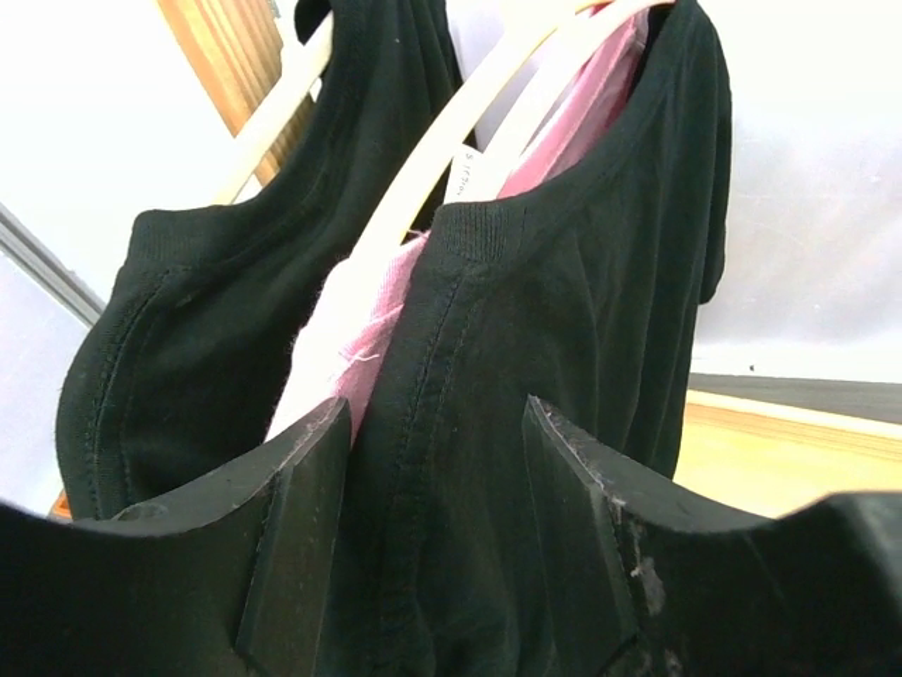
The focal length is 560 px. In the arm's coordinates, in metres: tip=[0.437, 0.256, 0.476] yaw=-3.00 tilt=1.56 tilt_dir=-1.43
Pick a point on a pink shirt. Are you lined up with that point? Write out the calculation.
Pink shirt: at (343, 344)
Where the gripper would land if lowered vertically: (435, 411)
Error right in the image ≈ -0.021 m
Error up in the image ≈ 0.010 m
Image right, in the arm's axes = (cos(yaw), sin(yaw)) = (cos(-3.00), sin(-3.00)) = (-0.990, -0.141)
Image up, in the arm's axes = (-sin(yaw), cos(yaw)) = (0.141, -0.990)
Move = error right × image right + error up × image up = -0.021 × (-0.990, -0.141) + 0.010 × (0.141, -0.990) = (0.022, -0.007) m
Target = tip + move = (0.437, 0.256) + (0.022, -0.007) = (0.459, 0.249) m
Length of the move = √(0.022² + (-0.007)²) = 0.023 m
Lined up (within 0.02 m)? 0.023 ≥ 0.02, so no
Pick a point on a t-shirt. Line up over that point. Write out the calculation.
T-shirt: at (174, 384)
Where the gripper would land if lowered vertically: (435, 411)
Error right in the image ≈ -0.072 m
Error up in the image ≈ 0.008 m
Image right, in the arm's axes = (cos(yaw), sin(yaw)) = (cos(-3.00), sin(-3.00)) = (-0.990, -0.141)
Image up, in the arm's axes = (-sin(yaw), cos(yaw)) = (0.141, -0.990)
Move = error right × image right + error up × image up = -0.072 × (-0.990, -0.141) + 0.008 × (0.141, -0.990) = (0.072, 0.002) m
Target = tip + move = (0.437, 0.256) + (0.072, 0.002) = (0.509, 0.258) m
Length of the move = √(0.072² + 0.002²) = 0.072 m
Lined up already (within 0.02 m)? 0.072 ≥ 0.02, so no
